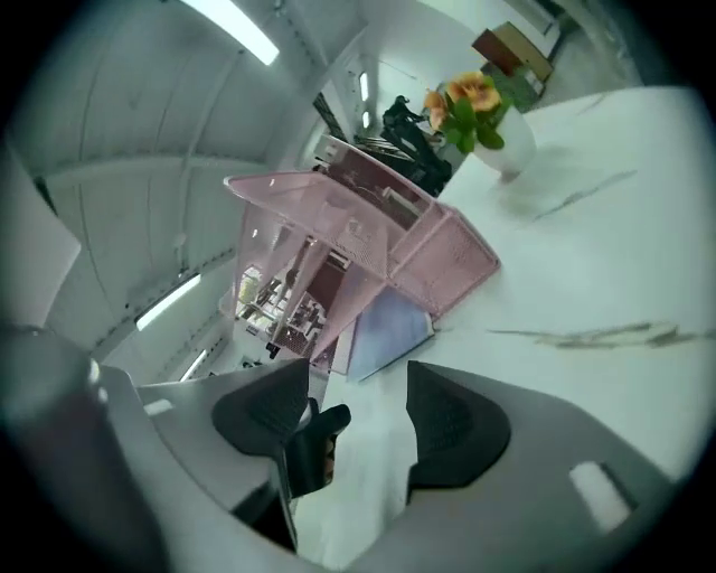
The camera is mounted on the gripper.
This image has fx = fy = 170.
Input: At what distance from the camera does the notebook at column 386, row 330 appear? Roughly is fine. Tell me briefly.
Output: Roughly 0.3 m.
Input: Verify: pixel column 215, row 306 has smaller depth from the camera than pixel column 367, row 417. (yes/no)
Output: no
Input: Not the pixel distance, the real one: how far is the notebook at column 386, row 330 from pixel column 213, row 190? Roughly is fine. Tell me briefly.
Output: About 3.0 m apart.
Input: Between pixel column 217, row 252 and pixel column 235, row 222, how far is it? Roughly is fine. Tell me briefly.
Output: Looks like 0.7 m.
